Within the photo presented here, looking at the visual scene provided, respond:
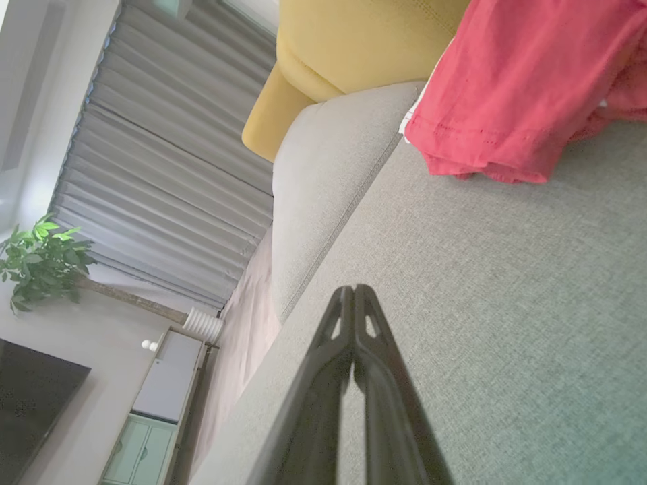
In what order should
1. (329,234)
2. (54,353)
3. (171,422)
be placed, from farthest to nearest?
1. (54,353)
2. (171,422)
3. (329,234)

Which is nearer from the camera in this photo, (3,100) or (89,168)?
(3,100)

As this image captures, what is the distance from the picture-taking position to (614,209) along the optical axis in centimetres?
13.3

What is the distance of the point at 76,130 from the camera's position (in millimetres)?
3390

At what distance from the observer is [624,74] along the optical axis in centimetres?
13.3

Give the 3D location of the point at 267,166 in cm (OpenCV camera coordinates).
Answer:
(-59.5, -81.5, 372.3)

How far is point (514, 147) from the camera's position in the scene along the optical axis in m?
0.147

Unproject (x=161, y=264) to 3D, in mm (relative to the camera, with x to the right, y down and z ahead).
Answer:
(-1874, 262, 3975)

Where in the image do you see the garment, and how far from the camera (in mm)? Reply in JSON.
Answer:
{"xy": [524, 87], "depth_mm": 153}

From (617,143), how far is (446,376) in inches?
5.50

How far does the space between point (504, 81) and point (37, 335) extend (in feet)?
11.651

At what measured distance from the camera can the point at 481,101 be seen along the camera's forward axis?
0.180 meters

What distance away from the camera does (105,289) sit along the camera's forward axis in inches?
130.87

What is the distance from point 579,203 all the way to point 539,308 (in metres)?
0.054

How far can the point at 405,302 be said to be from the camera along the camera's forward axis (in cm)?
22.3

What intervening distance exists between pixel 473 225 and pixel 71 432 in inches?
117.97

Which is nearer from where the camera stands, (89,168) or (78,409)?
(78,409)

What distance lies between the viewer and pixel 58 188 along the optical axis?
354.0cm
